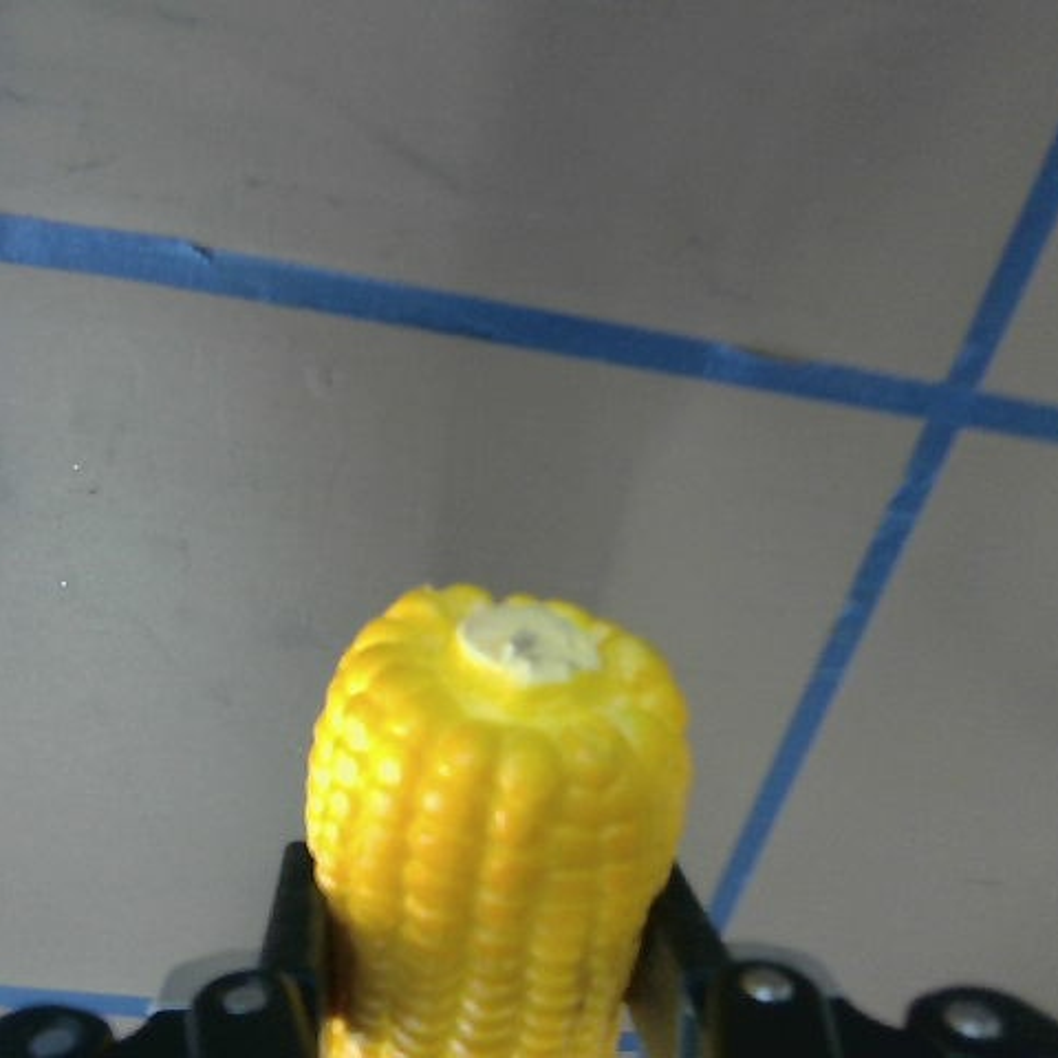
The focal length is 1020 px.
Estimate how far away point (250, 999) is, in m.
0.111
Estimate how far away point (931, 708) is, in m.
0.297
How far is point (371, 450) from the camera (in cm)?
24.8
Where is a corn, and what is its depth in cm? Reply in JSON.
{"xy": [501, 754], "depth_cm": 11.8}
